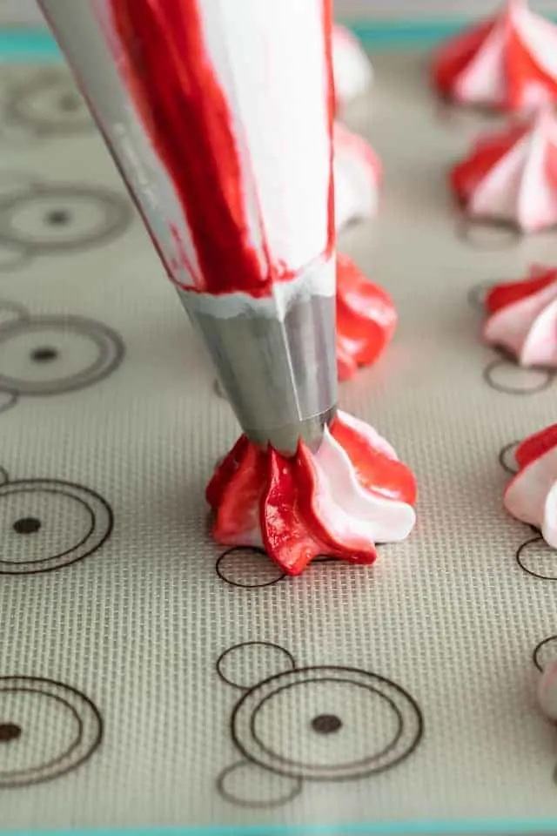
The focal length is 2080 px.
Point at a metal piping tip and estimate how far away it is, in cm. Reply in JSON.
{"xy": [277, 363], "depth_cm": 38.9}
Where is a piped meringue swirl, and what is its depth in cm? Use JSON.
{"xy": [314, 497], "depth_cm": 40.6}
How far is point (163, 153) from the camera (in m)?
0.357
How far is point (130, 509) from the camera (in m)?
0.428
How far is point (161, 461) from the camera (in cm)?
44.2
